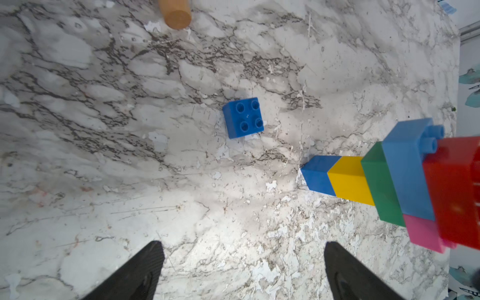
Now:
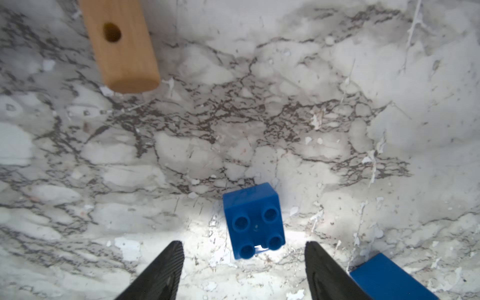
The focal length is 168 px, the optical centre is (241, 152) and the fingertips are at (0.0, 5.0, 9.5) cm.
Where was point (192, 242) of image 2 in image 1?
[203, 139]
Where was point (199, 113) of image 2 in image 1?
[206, 52]
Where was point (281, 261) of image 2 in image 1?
[260, 158]
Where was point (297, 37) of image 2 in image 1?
[256, 21]
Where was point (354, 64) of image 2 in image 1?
[286, 41]
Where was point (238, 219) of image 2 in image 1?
[238, 104]
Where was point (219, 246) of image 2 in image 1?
[221, 144]
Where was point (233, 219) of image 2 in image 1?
[236, 104]
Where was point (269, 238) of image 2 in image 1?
[256, 120]
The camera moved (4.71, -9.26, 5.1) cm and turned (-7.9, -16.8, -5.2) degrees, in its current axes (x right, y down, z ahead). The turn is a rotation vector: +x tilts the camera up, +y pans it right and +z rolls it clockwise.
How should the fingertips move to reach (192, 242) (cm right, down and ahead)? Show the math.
In image 1: (203, 139)
Lens distortion: small
Without the rotation = (203, 139) rotated by (7.9, 16.8, 5.2) degrees = (255, 115)
Shift in y = 115 − 242 = -127 px
Pixels from centre = 115 − 152 = -37 px
Depth = (focal length × move down − pixels from centre × move ahead) / shift = (168 × (-9.26) − (-37) × 5.1) / (-127) = (-1555.68 − (-188.7)) / (-127) = -1366.98 / (-127) = 10.8 cm
Right of the camera ≈ -3.2 cm
Down from the camera ≈ 5.4 cm
Offset = (right, down, depth) − fingertips = (-3.2, 5.4, 10.8) − (0.0, 5.0, 9.5) = (-3.2, 0.4, 1.3) cm
Between the fingers? maybe
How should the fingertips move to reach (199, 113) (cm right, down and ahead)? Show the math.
In image 1: (206, 52)
Lens distortion: small, but non-square pixels can throw off triangulation
Depth by eye ≈ 10.2 cm
Right of the camera = (x − centre x) × depth / focal length = (199 − 241) × 10.2 / 168 = -2.5 cm
Down from the camera = (y − centre y) × depth / focal length = (113 − 152) × 10.2 / 168 = -2.4 cm
Offset = (right, down, depth) − fingertips = (-2.5, -2.4, 10.2) − (0.0, 5.0, 9.5) = (-2.5, -7.4, 0.7) cm
Between the fingers? no
